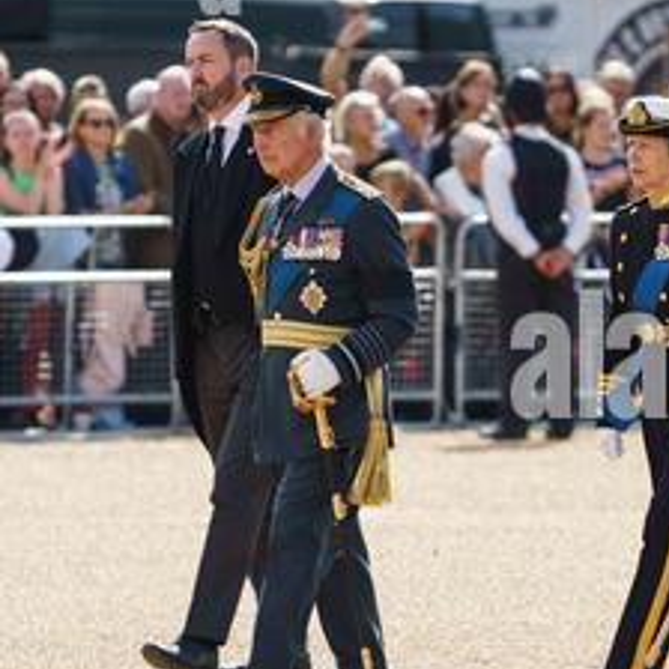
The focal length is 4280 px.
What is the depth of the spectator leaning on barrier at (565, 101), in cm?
2254.7
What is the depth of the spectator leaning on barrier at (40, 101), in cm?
2264.1
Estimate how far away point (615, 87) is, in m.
24.391
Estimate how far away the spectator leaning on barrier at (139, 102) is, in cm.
2307.8
